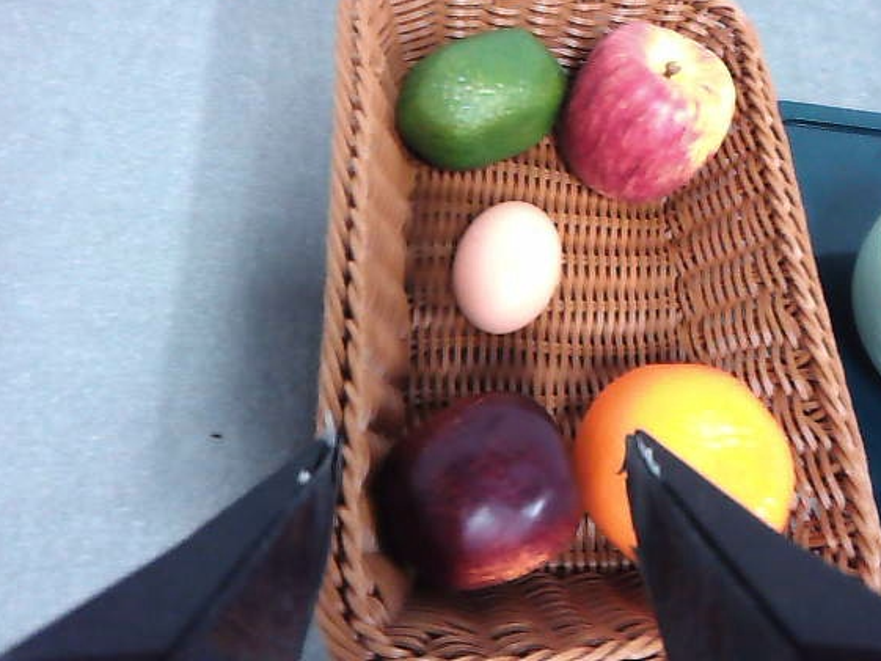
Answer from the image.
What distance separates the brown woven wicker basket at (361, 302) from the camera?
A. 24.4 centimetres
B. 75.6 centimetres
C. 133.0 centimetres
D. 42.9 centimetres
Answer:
A
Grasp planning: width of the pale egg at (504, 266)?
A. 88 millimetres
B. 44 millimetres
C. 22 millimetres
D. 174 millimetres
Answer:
B
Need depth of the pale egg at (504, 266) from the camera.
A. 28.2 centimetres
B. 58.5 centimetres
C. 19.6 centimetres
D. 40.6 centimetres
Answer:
A
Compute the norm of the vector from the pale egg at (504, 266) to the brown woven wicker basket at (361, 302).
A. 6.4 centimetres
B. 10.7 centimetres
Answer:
A
